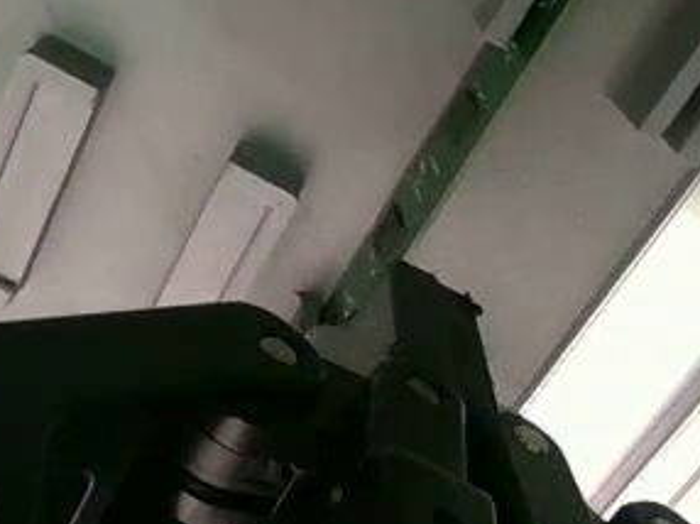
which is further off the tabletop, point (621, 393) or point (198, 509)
The one that's higher is point (198, 509).

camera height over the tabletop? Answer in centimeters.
The camera is 21.6 cm above the tabletop.

